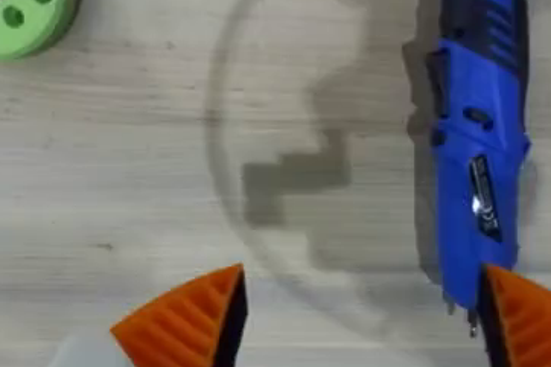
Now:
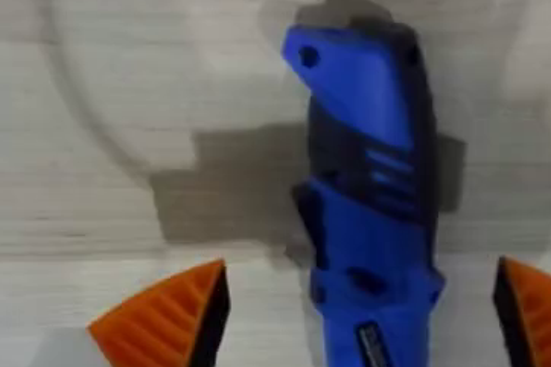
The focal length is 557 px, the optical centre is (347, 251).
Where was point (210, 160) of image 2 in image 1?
[367, 45]
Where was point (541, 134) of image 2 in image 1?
out of view
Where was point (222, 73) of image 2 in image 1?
out of view
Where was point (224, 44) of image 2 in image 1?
out of view
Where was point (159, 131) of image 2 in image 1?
[329, 22]
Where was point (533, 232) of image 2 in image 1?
out of view
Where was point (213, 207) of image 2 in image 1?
[358, 86]
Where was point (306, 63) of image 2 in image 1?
out of view
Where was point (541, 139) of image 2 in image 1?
out of view
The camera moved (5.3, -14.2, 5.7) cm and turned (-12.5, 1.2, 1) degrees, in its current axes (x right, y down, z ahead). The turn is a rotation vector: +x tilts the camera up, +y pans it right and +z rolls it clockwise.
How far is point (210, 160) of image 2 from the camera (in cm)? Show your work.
Match in image 1: (367, 45)
Lens distortion: small
Corrected for the turn = (367, 45) rotated by (12.5, -1.2, -1) degrees = (352, -108)
Parallax in y = -108 - 160 = -268 px
Pixels from centre = -108 - 251 = -359 px
Depth = (focal length × move down - pixels from centre × move ahead) / parallax = (557 × (-14.2) - (-359) × 5.7) / (-268) = (-7909.4 - (-2046.3)) / (-268) = -5863.1 / (-268) = 21.9 cm
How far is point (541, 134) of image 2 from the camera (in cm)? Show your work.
Match in image 1: out of view, so can't triangulate
Depth ≈ 22.7 cm
